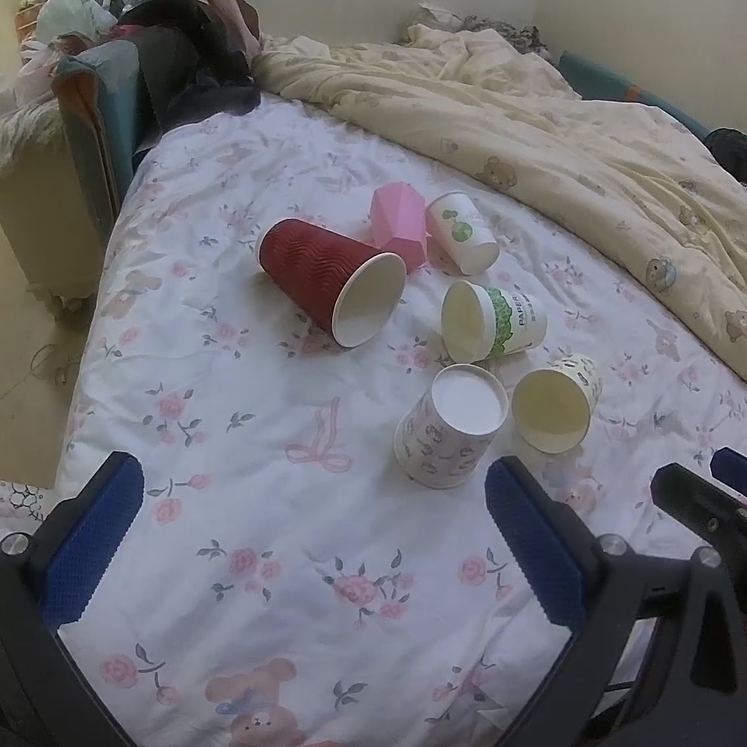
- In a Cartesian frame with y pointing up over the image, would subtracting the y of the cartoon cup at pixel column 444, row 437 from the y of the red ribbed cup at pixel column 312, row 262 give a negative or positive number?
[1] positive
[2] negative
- 1
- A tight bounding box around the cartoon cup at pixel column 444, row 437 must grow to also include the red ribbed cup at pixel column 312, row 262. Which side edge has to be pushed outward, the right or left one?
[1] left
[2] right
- 1
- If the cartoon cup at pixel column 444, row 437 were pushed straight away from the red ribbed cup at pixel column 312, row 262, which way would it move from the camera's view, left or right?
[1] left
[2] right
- 2
